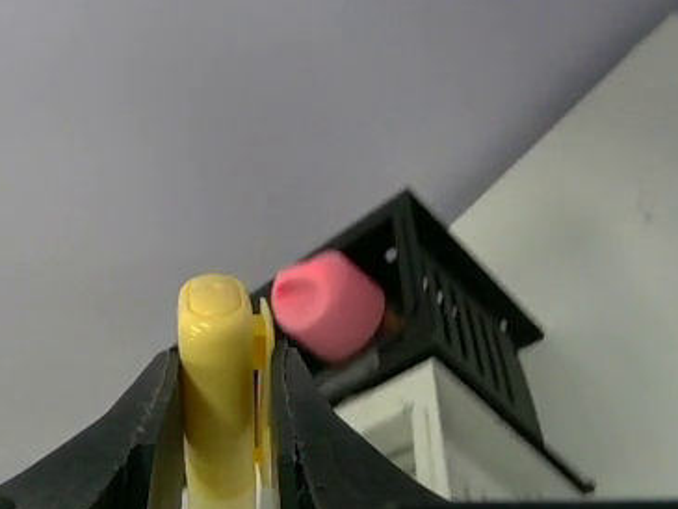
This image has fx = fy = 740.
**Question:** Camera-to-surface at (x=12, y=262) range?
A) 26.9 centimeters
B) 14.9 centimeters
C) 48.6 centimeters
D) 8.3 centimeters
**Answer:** C

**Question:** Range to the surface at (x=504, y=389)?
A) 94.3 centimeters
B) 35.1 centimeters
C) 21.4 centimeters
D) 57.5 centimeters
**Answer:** B

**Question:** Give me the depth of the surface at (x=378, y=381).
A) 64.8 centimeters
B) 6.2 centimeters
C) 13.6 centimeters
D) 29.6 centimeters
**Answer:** D

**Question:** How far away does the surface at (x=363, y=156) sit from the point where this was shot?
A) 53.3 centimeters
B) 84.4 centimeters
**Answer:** A

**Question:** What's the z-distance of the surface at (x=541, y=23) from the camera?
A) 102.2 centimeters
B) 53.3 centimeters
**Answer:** B

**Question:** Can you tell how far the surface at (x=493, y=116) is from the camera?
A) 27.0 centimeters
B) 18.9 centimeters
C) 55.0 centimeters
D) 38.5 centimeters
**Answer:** C

